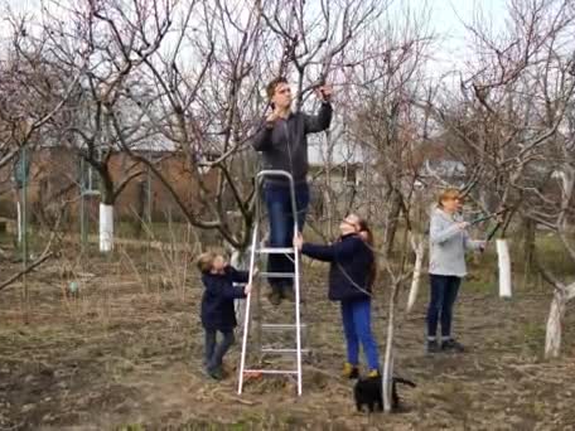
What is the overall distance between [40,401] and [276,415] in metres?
1.39

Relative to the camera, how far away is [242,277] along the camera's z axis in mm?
5260

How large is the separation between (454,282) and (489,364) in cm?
67

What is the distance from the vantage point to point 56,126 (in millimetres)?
6607

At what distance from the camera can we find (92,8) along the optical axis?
4958 millimetres

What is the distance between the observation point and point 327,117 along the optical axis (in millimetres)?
5060

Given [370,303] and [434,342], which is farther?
[434,342]

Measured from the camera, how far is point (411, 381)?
5.21 metres

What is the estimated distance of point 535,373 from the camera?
218 inches

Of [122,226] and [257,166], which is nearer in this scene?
[257,166]

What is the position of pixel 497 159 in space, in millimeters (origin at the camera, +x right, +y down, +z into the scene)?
(1386, -370, 5594)

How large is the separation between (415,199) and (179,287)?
15.9ft

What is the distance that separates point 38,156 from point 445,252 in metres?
10.5

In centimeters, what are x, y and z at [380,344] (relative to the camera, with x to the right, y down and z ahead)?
(71, 99, 650)

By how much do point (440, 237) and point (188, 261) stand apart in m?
5.34

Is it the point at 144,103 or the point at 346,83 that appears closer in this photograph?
the point at 144,103

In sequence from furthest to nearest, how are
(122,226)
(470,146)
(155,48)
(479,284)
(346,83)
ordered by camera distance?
(122,226) → (479,284) → (346,83) → (470,146) → (155,48)

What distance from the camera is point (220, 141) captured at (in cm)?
590

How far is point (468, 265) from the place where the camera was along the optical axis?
44.2 ft

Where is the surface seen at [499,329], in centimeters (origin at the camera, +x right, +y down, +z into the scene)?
(189, 101, 753)

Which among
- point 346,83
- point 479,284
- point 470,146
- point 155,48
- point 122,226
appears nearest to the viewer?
point 155,48

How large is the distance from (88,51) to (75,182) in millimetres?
10501

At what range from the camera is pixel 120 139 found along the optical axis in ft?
15.7
